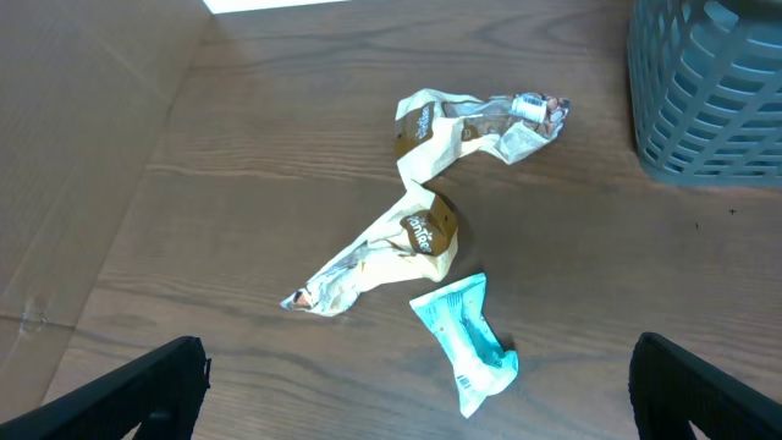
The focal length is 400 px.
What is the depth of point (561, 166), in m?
0.473
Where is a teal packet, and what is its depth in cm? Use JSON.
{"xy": [449, 307], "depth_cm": 39.8}
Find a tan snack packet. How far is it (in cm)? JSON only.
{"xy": [406, 246], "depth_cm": 43.6}
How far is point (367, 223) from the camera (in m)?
0.509
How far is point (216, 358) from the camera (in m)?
0.489
